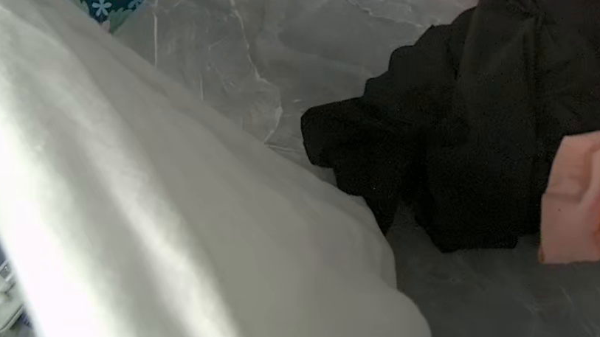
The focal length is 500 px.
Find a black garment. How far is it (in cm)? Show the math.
Position in the image: (511, 78)
Endpoints: (429, 28), (544, 189)
Apparent span = sqrt((544 - 429)^2 + (189 - 28)^2) = 198 px
True span ≈ 13.6 cm
Depth = focal length * true span / apparent span = 500 * 13.6 / 198 = 34.3 cm
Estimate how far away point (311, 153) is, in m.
0.49
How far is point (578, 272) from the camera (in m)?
0.36
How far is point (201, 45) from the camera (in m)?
0.70
